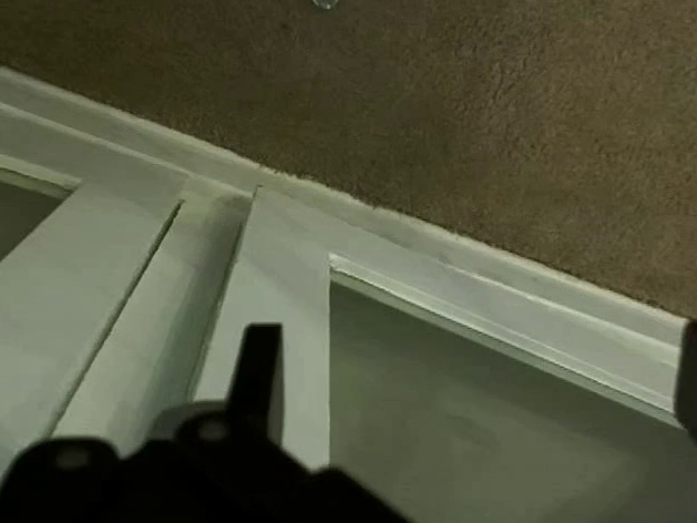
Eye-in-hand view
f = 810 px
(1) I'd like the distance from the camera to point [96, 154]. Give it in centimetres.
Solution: approx. 56.9 centimetres
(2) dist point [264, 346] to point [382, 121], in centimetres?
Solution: approx. 54.7 centimetres
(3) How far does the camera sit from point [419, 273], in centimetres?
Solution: approx. 60.5 centimetres
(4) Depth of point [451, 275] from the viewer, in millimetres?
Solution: approx. 631 millimetres
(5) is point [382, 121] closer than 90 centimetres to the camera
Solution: yes
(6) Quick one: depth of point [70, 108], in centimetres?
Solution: approx. 64.4 centimetres
